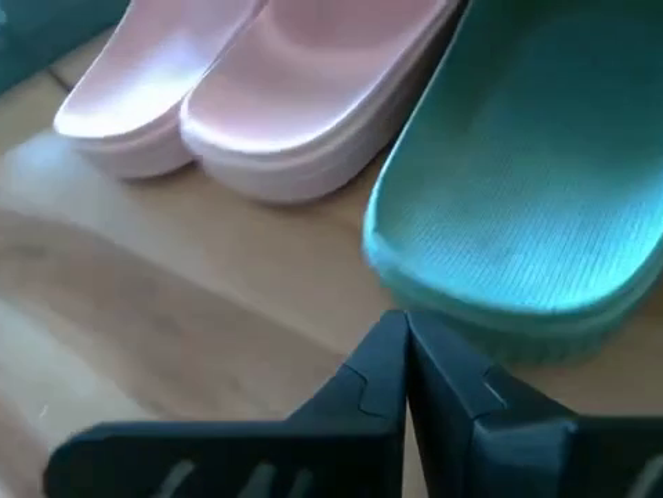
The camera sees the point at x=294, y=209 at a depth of 17.8 cm.
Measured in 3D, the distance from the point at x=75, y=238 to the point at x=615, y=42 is 23.4 cm.
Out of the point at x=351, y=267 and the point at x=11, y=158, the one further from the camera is the point at x=11, y=158.
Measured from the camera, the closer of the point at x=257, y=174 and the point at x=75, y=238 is the point at x=257, y=174.
